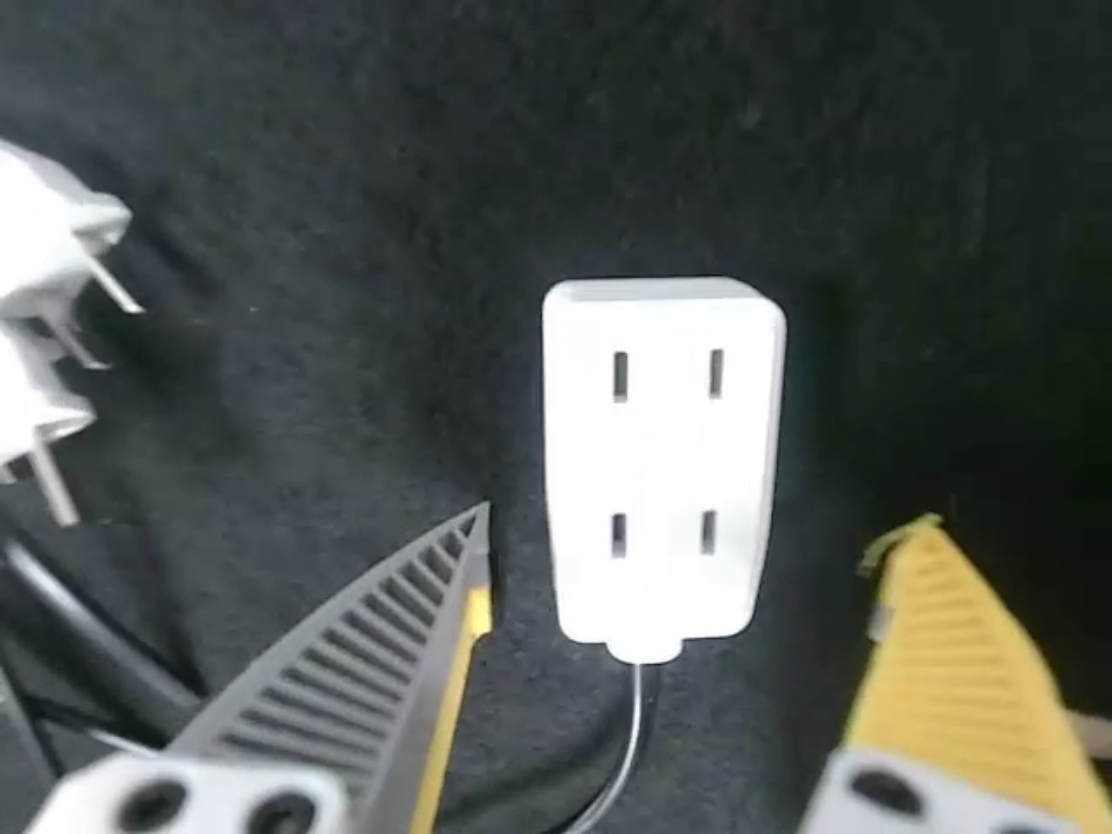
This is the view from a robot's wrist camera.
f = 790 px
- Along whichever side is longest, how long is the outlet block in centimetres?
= 5.9
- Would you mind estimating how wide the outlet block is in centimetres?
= 3.2
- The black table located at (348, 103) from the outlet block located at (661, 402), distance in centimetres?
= 6.4
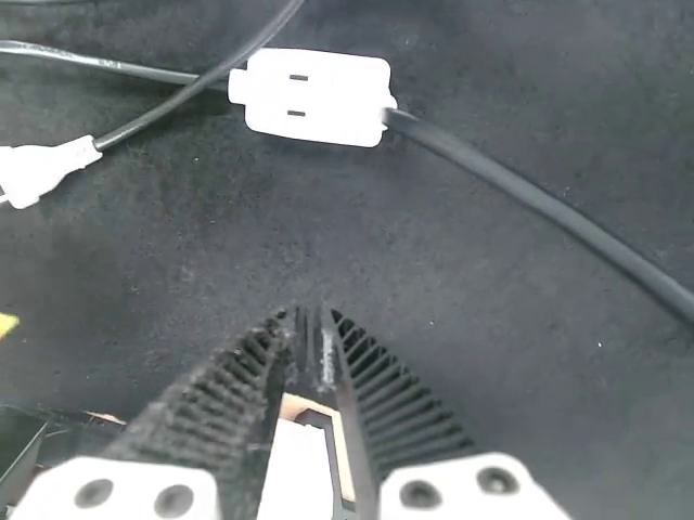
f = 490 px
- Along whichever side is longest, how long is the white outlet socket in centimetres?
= 6.1
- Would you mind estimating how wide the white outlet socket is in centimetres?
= 3.0
